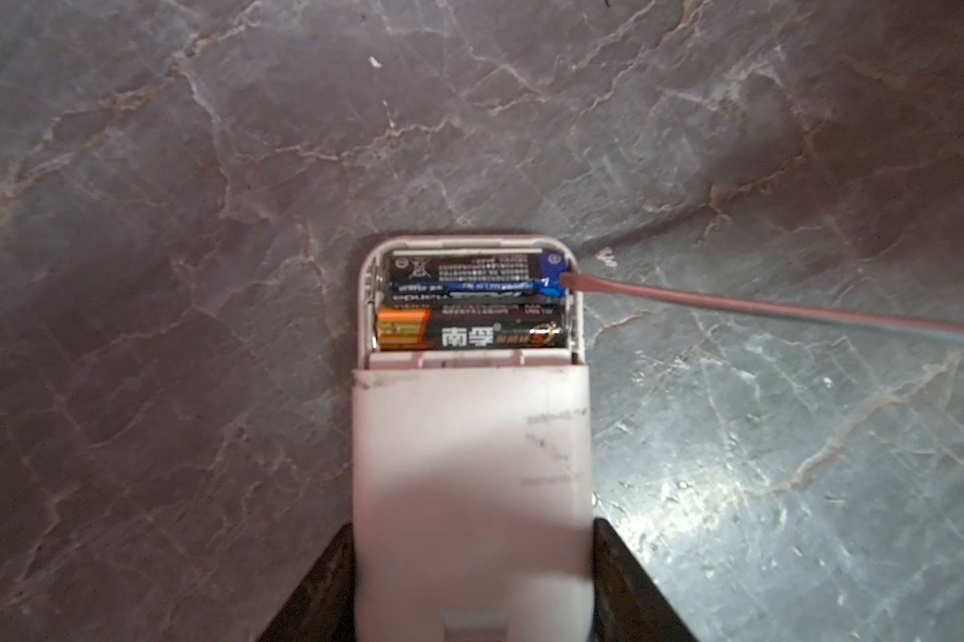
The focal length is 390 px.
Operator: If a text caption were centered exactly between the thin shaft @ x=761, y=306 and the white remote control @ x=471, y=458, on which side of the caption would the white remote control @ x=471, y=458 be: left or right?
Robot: left
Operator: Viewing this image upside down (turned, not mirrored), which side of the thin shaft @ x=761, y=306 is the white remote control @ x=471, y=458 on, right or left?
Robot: right
